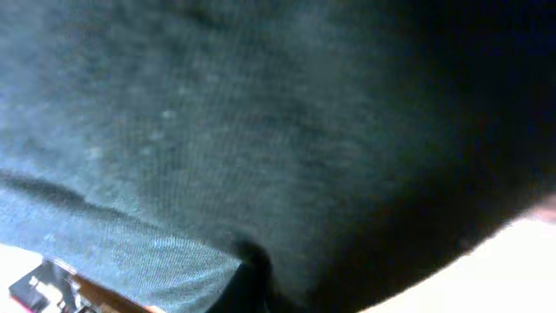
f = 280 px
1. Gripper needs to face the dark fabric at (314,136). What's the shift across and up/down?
right 1.0 cm, then up 4.5 cm
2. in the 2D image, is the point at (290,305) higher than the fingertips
no
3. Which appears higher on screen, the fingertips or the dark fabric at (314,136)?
the dark fabric at (314,136)
